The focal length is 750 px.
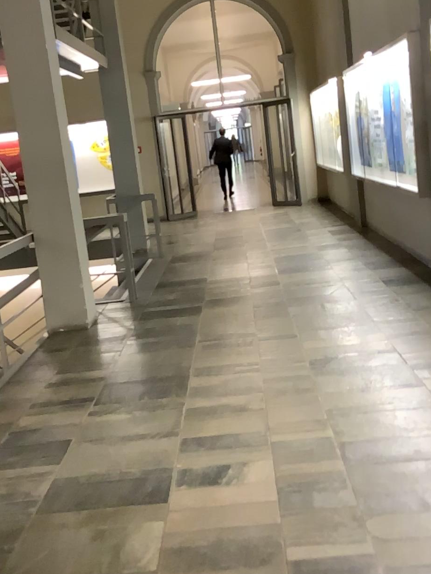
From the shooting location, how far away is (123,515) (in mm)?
3087

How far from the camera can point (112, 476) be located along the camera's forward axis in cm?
347

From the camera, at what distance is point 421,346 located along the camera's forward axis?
4.90 metres

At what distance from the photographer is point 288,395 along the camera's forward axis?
4.27 metres

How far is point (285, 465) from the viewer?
3.38m

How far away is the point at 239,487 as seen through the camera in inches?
127

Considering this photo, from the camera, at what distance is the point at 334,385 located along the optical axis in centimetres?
435

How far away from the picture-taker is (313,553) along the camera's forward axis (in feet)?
8.69

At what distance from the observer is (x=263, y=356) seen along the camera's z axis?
197 inches
